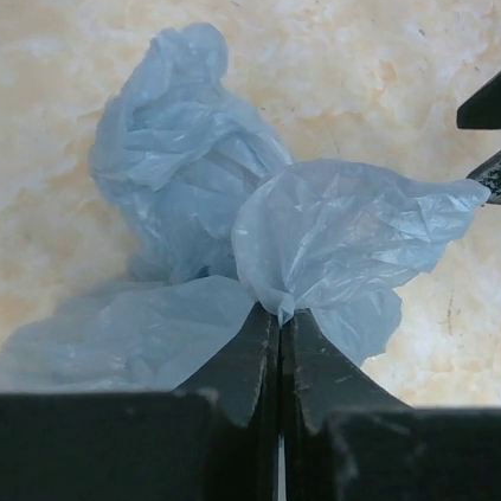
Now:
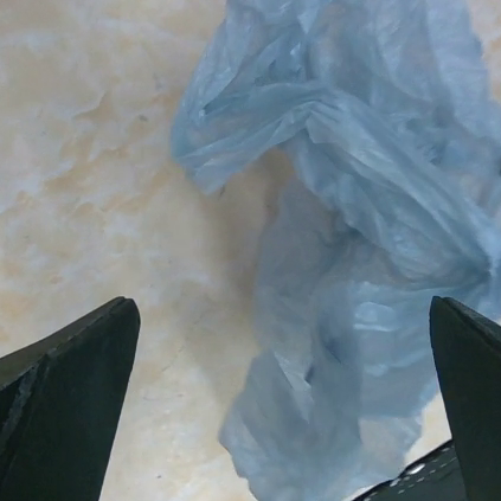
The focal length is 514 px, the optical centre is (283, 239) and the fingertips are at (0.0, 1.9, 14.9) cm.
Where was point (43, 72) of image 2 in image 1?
[47, 75]
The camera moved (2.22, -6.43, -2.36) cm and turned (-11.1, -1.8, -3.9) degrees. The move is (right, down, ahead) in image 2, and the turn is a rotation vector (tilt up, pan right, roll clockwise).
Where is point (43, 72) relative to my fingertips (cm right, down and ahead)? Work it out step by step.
Same point in image 1: (47, 75)
Lens distortion: small
Without the rotation = (47, 75) rotated by (11.1, 1.8, 3.9) degrees = (62, -57)
Parallax in y = -57 - 72 = -129 px
Pixels from centre = -57 - 239 = -296 px
Depth = (focal length * move down - pixels from centre * move ahead) / parallax = (514 * (-6.43) - (-296) * (-2.36)) / (-129) = (-3305.02 - 698.56) / (-129) = -4003.58 / (-129) = 31.0 cm
Right of the camera ≈ -14.7 cm
Down from the camera ≈ -10.2 cm
From the fingertips = (right, down, depth) - fingertips = (-14.7, -10.2, 31.0) - (0.0, 1.9, 14.9) = (-14.7, -12.1, 16.1) cm
Between the fingers? no
